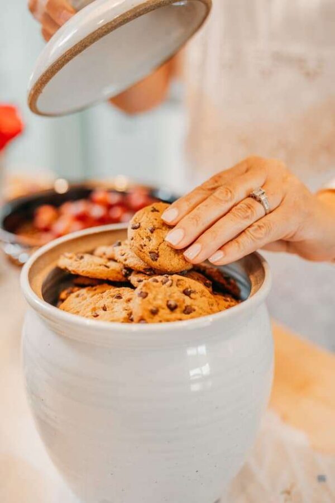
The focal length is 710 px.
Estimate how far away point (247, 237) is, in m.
0.631
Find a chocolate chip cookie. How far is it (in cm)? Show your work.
Position in the image: (172, 300)
Opposite edges: (133, 301), (214, 299)
Apparent size = sqrt((214 - 133)^2 + (301 - 299)^2) = 81 px
Actual size ≈ 6.5 cm
Distance = focal length * actual size / apparent size = 710 * 6.5 / 81 = 57.0 cm
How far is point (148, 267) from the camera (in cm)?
62.2
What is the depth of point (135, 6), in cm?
57.6
